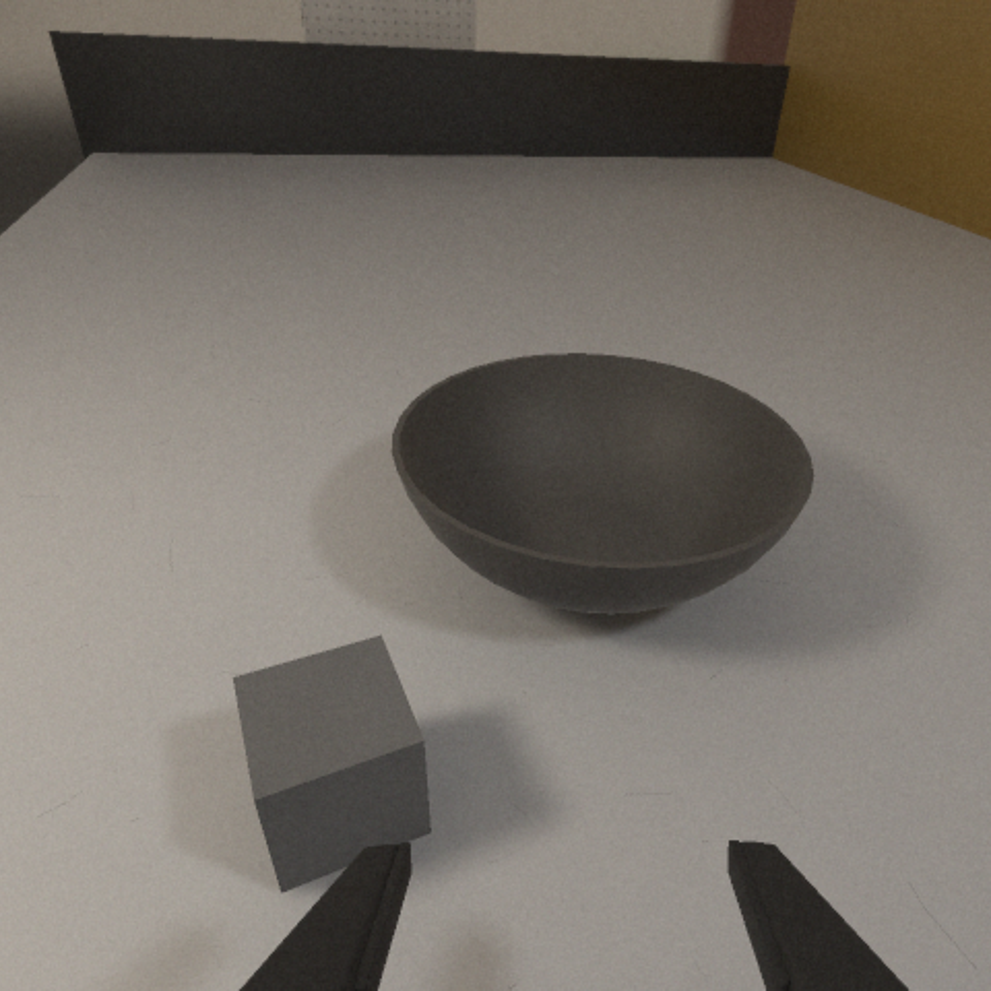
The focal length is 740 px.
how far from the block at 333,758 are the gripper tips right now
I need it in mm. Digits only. 80
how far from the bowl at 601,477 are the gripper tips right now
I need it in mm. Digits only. 254
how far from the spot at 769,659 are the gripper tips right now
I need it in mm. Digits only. 170
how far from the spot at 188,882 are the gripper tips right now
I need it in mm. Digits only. 131
